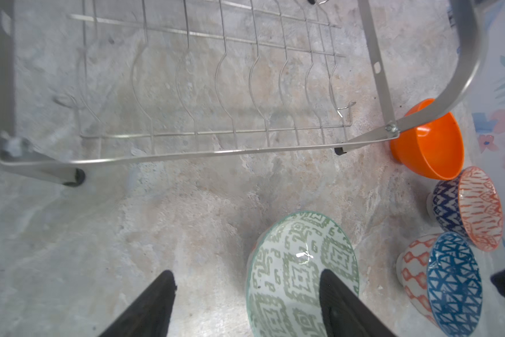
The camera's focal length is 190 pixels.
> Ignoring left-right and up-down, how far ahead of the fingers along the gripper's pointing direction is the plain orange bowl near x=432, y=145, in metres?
0.23 metres
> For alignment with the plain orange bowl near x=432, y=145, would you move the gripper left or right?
Right
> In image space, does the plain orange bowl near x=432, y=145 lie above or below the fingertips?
Above
